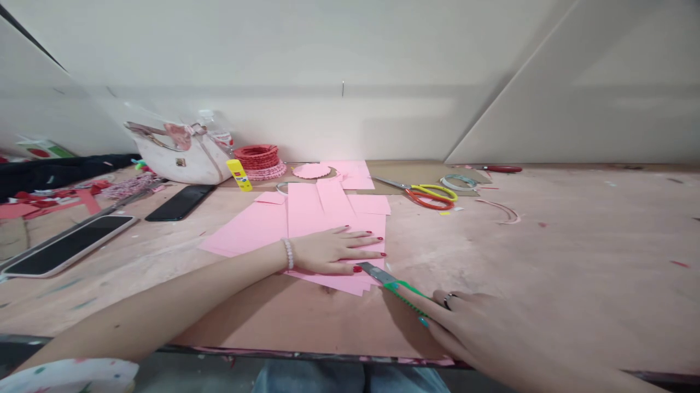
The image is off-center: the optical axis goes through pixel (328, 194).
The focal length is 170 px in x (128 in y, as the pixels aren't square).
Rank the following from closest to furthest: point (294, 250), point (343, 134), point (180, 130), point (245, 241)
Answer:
point (294, 250) < point (245, 241) < point (180, 130) < point (343, 134)

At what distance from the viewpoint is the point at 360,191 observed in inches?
18.22

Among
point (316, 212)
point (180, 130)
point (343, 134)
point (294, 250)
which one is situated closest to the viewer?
point (294, 250)

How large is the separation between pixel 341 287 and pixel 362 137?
0.557 m

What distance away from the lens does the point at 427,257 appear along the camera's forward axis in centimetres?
29.0

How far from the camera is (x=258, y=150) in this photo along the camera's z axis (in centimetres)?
56.5

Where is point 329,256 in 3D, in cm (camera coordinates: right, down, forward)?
(0.1, 12.7, 26.4)

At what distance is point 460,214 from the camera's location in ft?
1.286

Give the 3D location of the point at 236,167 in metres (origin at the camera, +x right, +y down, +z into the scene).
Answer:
(-0.226, -0.090, 0.420)

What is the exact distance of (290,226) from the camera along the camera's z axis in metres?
0.353

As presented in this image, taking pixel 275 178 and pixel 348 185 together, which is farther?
pixel 275 178

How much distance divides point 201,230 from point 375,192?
0.414m

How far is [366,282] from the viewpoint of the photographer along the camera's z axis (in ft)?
0.831

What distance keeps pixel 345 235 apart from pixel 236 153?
44.4 centimetres

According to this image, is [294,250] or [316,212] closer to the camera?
[294,250]

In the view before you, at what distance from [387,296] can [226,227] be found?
0.329 metres

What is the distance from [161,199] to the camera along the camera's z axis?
0.449 meters

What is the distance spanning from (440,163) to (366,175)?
0.297 m

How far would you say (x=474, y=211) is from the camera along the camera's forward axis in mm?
400

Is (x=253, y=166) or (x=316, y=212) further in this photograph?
(x=253, y=166)

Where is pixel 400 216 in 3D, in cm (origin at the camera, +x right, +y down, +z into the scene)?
(16.1, 6.5, 38.3)

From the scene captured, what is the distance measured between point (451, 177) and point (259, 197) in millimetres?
561

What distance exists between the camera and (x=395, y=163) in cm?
60.3
